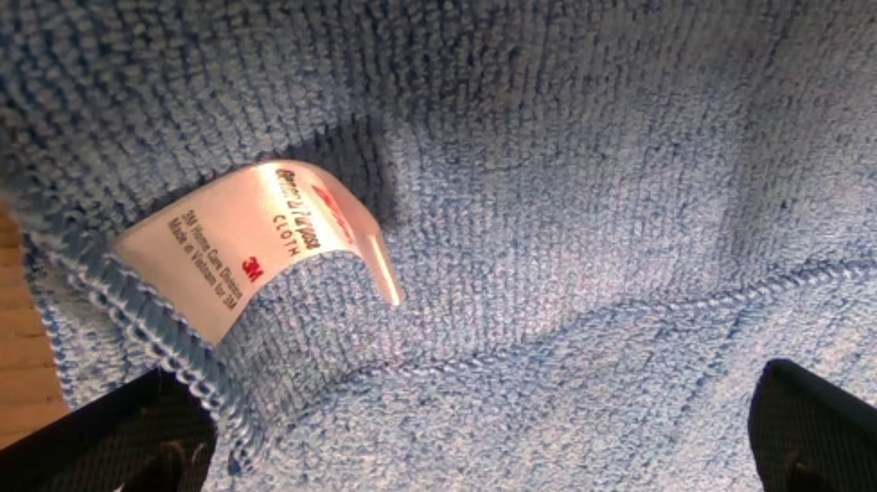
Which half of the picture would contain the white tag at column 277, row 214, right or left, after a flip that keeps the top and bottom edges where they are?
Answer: right
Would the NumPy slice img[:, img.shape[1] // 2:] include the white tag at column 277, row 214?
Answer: no
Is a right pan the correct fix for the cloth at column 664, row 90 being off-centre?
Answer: yes
